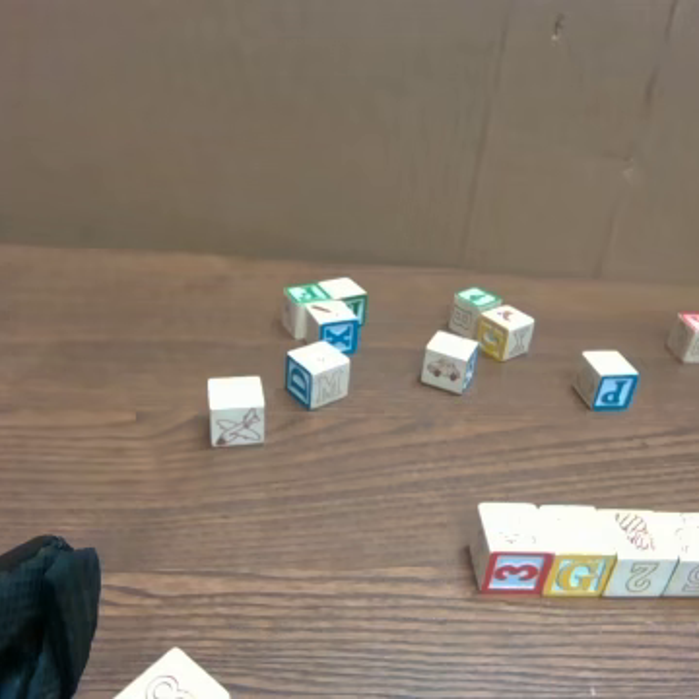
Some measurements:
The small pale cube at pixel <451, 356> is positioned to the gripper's right.
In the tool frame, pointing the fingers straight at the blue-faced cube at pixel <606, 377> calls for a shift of 15.1 cm to the right and 13.4 cm down.
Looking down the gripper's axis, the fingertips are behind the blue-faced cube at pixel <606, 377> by 31.0 cm.
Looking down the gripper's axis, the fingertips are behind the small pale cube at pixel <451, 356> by 31.7 cm.
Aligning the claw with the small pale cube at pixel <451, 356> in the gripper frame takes 4.4 cm to the right and 12.1 cm down.
